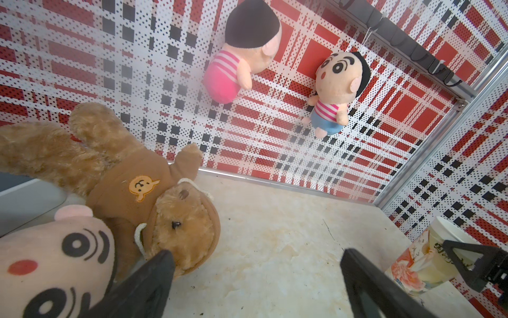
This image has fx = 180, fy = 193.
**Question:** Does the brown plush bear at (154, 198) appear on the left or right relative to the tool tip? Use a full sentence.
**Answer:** Relative to my fingers, the brown plush bear at (154, 198) is on my left.

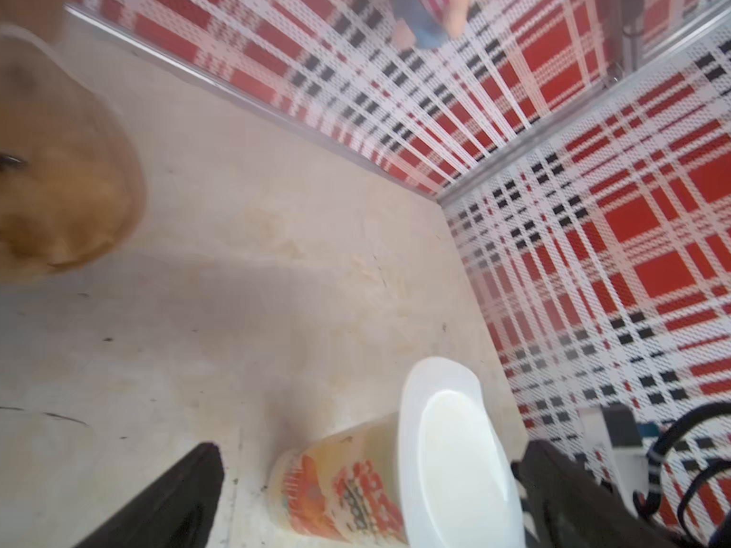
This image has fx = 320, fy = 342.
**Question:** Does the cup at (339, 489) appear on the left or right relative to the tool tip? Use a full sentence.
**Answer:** Relative to my fingers, the cup at (339, 489) is on my left.

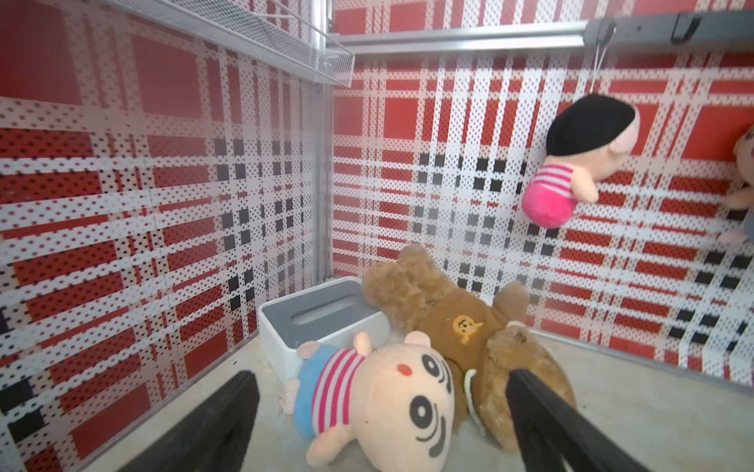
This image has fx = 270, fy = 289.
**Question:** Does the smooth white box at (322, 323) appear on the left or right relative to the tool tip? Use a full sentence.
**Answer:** Relative to my fingers, the smooth white box at (322, 323) is on my left.

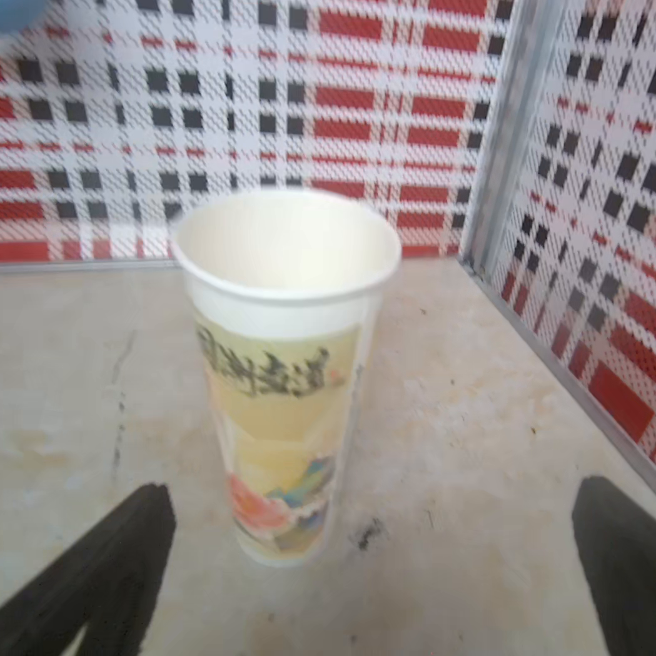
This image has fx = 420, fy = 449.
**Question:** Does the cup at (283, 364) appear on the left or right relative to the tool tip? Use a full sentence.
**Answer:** Relative to my fingers, the cup at (283, 364) is on my left.

